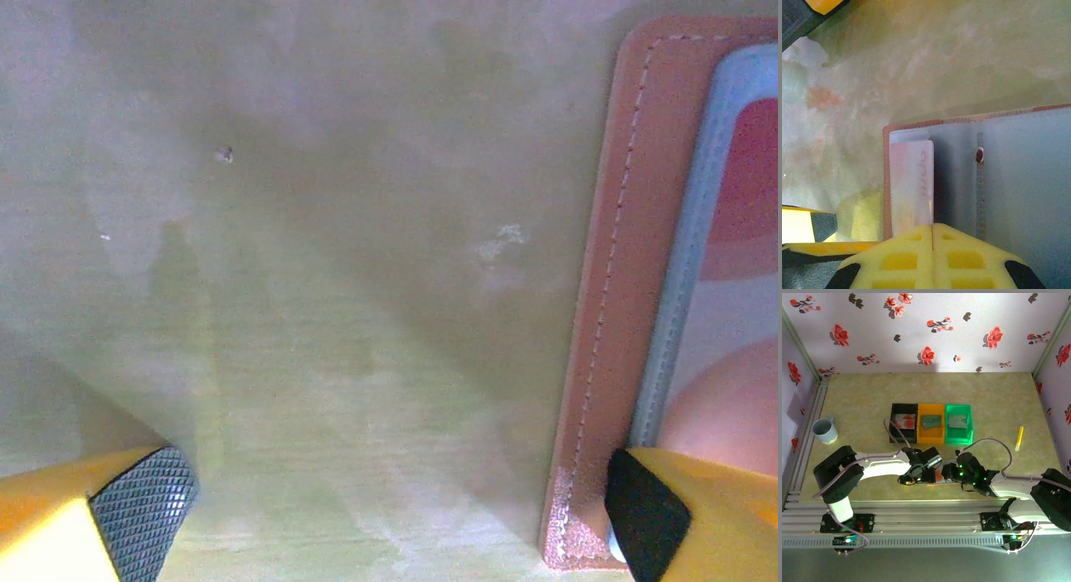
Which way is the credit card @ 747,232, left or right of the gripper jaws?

right

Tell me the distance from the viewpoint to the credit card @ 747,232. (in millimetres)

71 mm

